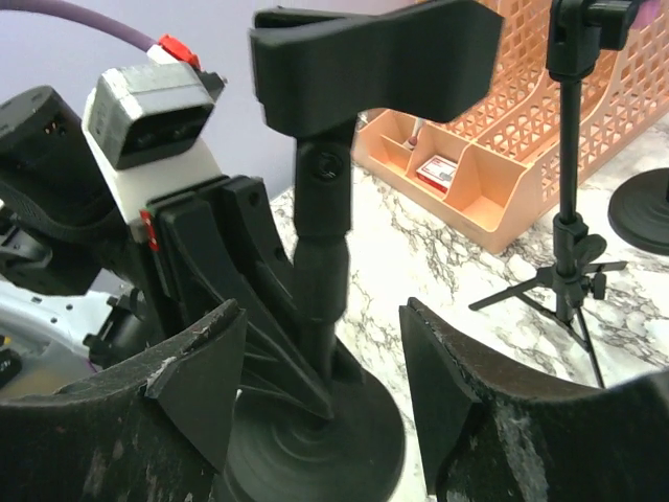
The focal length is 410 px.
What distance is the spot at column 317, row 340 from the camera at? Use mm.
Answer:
That's 187 mm.
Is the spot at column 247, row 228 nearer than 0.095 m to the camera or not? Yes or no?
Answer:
no
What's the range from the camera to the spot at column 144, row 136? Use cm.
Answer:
Maybe 17 cm.
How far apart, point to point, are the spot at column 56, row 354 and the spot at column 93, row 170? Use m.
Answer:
My estimate is 0.60 m.
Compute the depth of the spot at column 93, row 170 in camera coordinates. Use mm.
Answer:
Approximately 227 mm.
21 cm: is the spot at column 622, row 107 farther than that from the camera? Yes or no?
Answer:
yes
